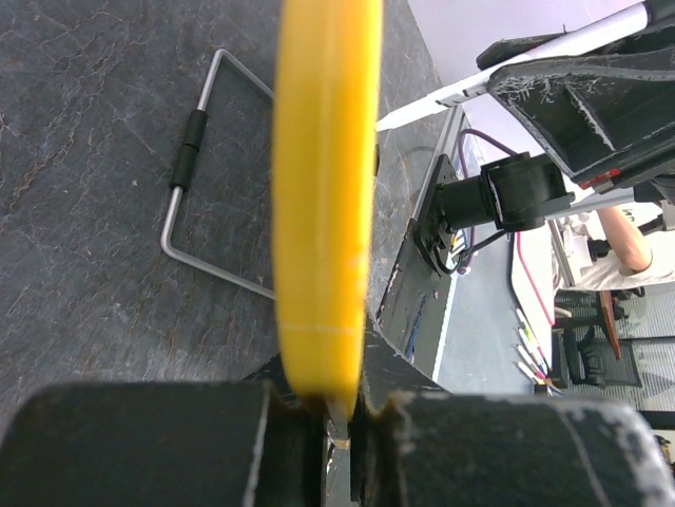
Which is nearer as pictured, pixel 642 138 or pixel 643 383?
pixel 642 138

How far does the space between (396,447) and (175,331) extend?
21.1 cm

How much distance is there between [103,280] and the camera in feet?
0.63

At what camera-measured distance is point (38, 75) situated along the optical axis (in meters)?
0.19

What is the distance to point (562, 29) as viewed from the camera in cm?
63.0

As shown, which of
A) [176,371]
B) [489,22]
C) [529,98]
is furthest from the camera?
[489,22]

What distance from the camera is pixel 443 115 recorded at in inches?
26.57

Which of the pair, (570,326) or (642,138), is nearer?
(642,138)

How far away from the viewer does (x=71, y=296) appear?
0.593 ft

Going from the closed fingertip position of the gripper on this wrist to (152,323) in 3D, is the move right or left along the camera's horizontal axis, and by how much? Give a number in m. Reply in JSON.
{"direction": "left", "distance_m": 0.095}

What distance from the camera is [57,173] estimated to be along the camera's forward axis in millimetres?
185

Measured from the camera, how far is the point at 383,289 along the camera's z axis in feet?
1.34

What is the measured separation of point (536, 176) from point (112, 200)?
0.42 meters

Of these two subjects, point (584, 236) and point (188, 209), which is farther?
point (584, 236)

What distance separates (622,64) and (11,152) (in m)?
0.27

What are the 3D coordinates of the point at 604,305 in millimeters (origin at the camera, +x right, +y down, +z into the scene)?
(2201, 432, 3458)

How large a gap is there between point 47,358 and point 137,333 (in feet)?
0.13

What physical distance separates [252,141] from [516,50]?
17.9cm

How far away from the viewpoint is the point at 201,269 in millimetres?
239

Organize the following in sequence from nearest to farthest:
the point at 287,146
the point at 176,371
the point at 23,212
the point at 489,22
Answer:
the point at 287,146
the point at 23,212
the point at 176,371
the point at 489,22

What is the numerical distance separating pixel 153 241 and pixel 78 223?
3.7 centimetres

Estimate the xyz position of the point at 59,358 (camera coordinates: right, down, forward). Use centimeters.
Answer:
(-12.0, 4.4, 17.3)

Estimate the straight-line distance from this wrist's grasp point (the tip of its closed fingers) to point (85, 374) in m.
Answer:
0.12

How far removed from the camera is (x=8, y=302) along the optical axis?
0.16 meters

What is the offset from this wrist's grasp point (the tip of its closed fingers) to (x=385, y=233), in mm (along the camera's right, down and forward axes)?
(46, -41, 284)

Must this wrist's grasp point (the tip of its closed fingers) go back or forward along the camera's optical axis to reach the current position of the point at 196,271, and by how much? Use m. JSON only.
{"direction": "forward", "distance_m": 0.087}

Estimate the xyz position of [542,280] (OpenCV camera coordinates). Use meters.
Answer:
(0.493, 0.064, 1.022)
